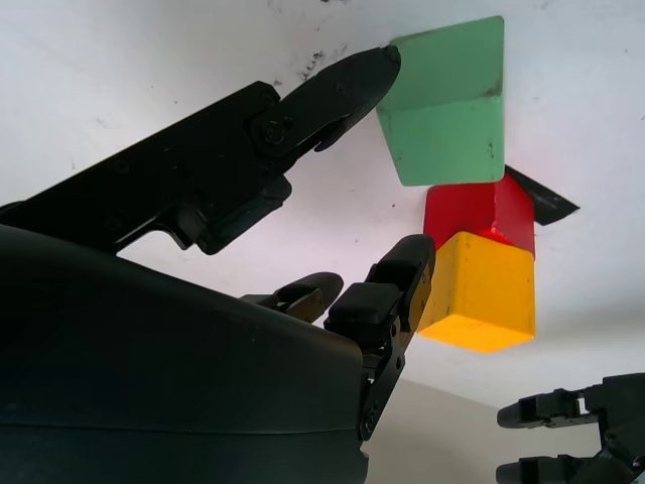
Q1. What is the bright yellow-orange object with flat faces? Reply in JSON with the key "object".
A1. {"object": "block"}

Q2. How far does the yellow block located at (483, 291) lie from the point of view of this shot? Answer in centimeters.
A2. The scene depth at the yellow block located at (483, 291) is 19.7 centimetres.

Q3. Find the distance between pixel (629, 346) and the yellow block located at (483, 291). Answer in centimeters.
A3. The real-world distance between pixel (629, 346) and the yellow block located at (483, 291) is approximately 32.9 centimetres.

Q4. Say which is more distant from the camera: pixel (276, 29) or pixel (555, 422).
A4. Checking pixel (276, 29) against pixel (555, 422), the farther from the camera turns out to be pixel (555, 422).

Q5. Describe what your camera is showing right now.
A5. Black gripper fingers reach over a pale surface where a few colored blocks sit close together, with another black gripper in the lower right corner.

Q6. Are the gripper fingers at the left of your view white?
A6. No, they're black.

